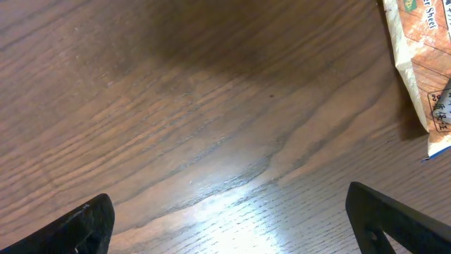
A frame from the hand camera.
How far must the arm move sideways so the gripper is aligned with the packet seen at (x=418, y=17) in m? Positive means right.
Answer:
0.124
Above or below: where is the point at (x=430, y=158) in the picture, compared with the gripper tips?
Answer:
above
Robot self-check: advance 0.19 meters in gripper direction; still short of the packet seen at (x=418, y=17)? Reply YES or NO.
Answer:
NO
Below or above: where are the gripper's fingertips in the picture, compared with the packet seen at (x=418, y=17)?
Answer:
below
